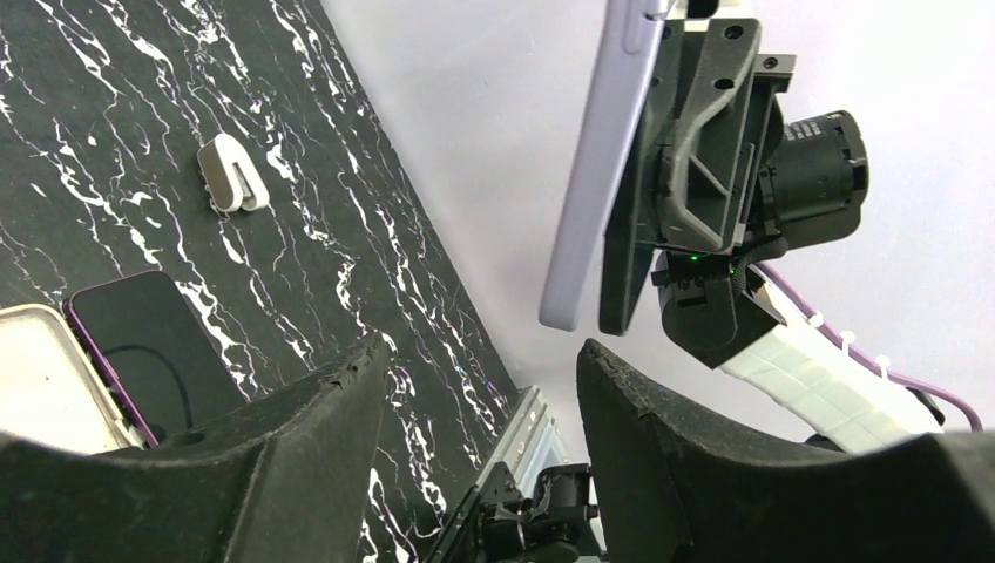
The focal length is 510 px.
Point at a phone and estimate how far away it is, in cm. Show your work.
Location: (133, 321)
Endpoints: (104, 381), (199, 325)
Span in the image = sqrt((199 - 104)^2 + (381 - 325)^2) = 110 px
Physical span ≈ 7.1 cm
Depth = focal length * physical span / span in the image = 510 * 7.1 / 110 = 32.9 cm
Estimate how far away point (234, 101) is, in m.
0.493
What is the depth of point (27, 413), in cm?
27.2
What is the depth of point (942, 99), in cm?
52.7
